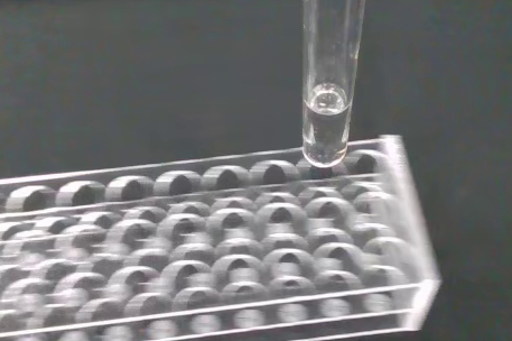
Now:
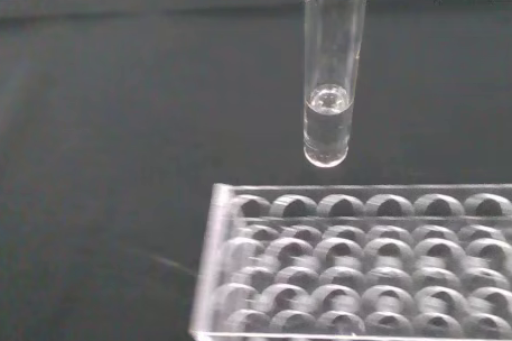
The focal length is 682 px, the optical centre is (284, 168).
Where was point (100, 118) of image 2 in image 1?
out of view
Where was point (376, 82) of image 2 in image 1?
[89, 58]
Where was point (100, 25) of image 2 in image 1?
out of view
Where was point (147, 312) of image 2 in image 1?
out of view
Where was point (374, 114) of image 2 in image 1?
[86, 91]
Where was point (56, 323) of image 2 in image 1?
out of view
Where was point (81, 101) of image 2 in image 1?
out of view
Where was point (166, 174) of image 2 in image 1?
out of view
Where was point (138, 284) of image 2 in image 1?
out of view
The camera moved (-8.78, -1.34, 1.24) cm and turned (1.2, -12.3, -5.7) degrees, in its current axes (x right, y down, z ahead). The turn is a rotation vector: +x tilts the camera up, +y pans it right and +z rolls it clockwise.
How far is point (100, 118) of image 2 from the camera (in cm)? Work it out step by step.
Match in image 1: out of view, so can't triangulate
Estimated depth ≈ 49.2 cm
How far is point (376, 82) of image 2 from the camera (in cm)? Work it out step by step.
Match in image 1: (89, 58)
Lens distortion: small
Corrected for the turn = (89, 58) rotated by (-1.2, 12.3, 5.7) degrees = (251, 65)
Shift in x = 251 - 376 = -125 px
Pixels from centre = 251 - 284 = -33 px
Depth = (focal length * move right - pixels from centre * move ahead) / shift = (682 * (-8.78) - (-33) * 1.24) / (-125) = (-5987.96 - (-40.92)) / (-125) = -5947.04 / (-125) = 47.6 cm
